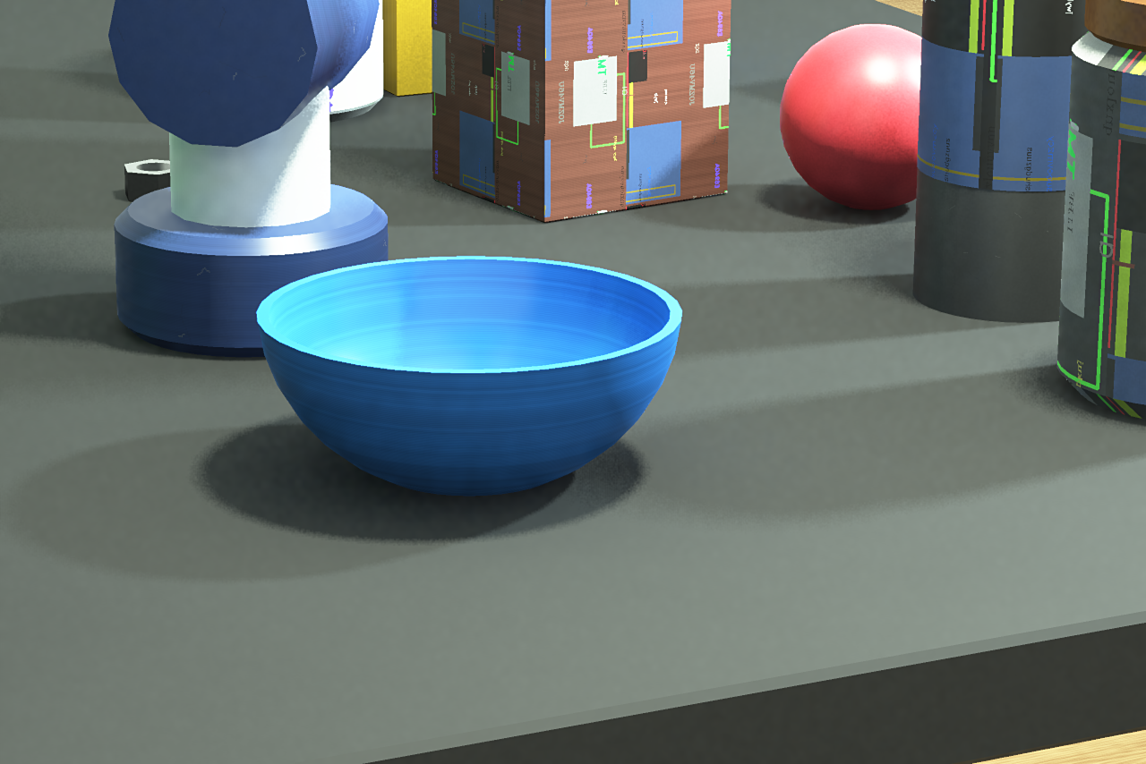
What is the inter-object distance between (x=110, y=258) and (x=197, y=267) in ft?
0.39

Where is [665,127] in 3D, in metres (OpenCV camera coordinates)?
(0.031, -0.084, 1.168)

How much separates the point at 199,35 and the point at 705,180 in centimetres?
25.2

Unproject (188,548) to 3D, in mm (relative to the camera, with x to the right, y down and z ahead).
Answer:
(-93, 40, 850)

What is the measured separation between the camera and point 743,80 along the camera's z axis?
136.4 cm

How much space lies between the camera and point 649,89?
116.0 centimetres

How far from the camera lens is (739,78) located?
4.490 ft

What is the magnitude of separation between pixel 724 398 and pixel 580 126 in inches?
8.03

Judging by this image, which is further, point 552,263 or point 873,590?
point 552,263

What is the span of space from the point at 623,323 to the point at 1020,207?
16.1cm

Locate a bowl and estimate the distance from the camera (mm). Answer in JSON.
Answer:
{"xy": [469, 330], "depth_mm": 948}

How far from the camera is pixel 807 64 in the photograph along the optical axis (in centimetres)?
115.3

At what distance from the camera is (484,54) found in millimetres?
1164

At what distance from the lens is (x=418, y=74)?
133.3cm

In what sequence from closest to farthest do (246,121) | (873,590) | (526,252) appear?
(873,590) < (246,121) < (526,252)

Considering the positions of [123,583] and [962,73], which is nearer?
[123,583]

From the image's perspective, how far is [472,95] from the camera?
1175 millimetres

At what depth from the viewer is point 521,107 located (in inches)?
45.30
